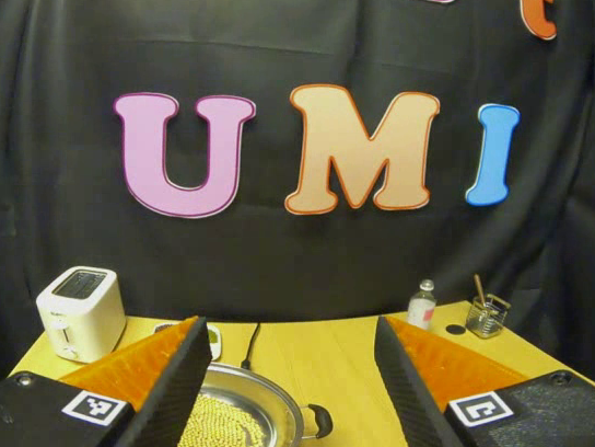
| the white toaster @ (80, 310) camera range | 52 centimetres |
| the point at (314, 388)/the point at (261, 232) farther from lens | the point at (261, 232) |
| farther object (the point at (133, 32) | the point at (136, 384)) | the point at (133, 32) |
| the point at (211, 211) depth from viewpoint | 71 centimetres |
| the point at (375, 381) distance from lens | 62 centimetres |
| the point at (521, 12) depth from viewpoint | 64 centimetres |
